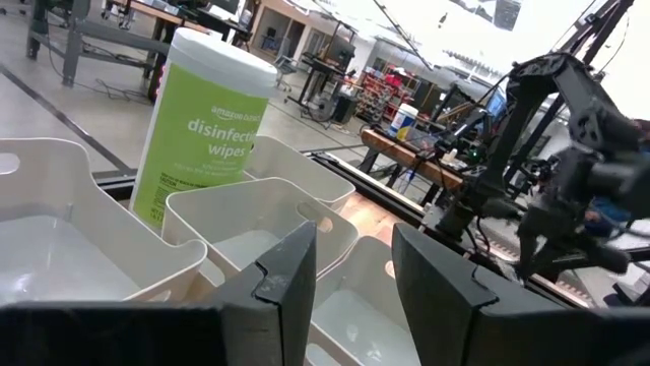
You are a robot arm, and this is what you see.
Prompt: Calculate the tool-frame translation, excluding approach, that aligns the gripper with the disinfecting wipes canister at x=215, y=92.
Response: 11 centimeters left, 3 centimeters up

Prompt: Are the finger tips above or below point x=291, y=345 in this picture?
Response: above

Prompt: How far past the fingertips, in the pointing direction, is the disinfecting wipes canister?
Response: 21 centimeters

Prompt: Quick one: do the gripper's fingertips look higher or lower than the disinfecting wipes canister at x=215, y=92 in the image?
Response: lower

